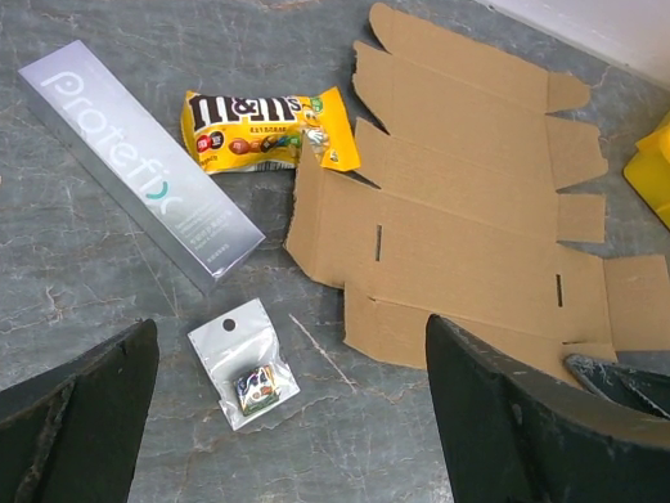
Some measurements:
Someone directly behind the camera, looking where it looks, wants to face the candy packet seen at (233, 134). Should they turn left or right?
left
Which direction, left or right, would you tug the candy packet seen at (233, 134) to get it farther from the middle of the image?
left
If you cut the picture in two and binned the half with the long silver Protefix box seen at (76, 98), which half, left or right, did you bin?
left
